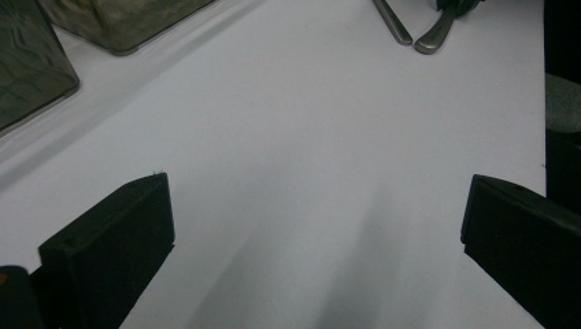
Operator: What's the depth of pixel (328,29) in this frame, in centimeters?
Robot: 24.7 centimeters
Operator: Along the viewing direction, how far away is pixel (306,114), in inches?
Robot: 7.3 inches
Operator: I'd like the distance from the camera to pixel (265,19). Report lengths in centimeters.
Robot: 24.6 centimeters
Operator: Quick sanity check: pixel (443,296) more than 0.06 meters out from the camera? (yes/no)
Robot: Yes
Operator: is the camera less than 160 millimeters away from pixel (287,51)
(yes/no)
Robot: No
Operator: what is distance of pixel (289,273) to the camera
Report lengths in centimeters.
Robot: 12.8 centimeters
